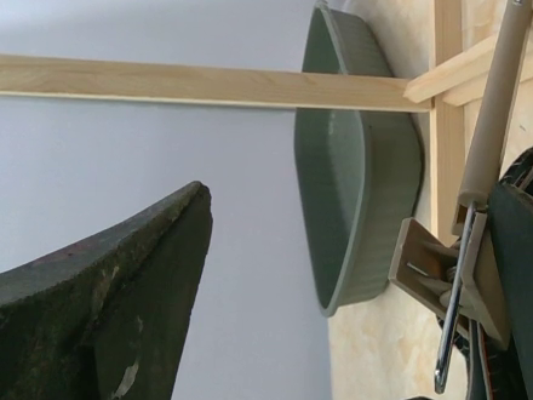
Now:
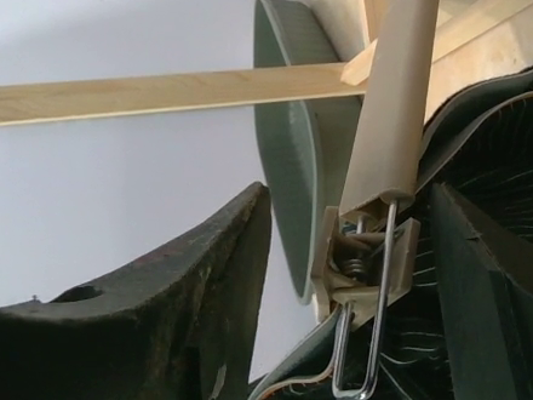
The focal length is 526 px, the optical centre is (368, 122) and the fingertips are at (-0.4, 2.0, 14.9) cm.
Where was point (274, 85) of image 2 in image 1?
[338, 92]
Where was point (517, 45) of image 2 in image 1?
out of view
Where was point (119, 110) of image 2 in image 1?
[189, 97]
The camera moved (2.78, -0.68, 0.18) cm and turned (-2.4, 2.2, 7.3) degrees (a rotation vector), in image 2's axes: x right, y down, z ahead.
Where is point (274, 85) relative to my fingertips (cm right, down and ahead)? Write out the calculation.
Same point in image 1: (338, 92)
Lens distortion: small
With the camera's turn undone = (338, 92) rotated by (2.4, -2.2, -7.3) degrees = (313, 75)
Disparity in x = 313 − 274 = 39 px
Pixels from centre = 313 − 368 = -55 px
Depth = (focal length × move right − pixels from centre × move ahead) ÷ disparity = (526 × 2.78 − (-55) × 0.18) ÷ 39 = (1462.28 − (-9.9)) ÷ 39 = 1472.18 ÷ 39 = 37.7 cm
Right of the camera = (x − centre x) × depth ÷ focal length = (274 − 368) × 37.7 ÷ 526 = -6.7 cm
Down from the camera = (y − centre y) × depth ÷ focal length = (85 − 122) × 37.7 ÷ 526 = -2.7 cm
Offset = (right, down, depth) − fingertips = (-6.7, -2.7, 37.7) − (-0.4, 2.0, 14.9) = (-6.3, -4.7, 22.8) cm
Between the fingers? no
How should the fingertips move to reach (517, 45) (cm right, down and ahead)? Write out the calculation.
Same point in image 1: out of view, so can't triangulate
Depth by eye ≈ 26.5 cm
Right of the camera = (x − centre x) × depth ÷ focal length = (517 − 368) × 26.5 ÷ 526 = 7.5 cm
Down from the camera = (y − centre y) × depth ÷ focal length = (45 − 122) × 26.5 ÷ 526 = -3.9 cm
Offset = (right, down, depth) − fingertips = (7.5, -3.9, 26.5) − (-0.4, 2.0, 14.9) = (7.9, -5.9, 11.6) cm
Between the fingers? no
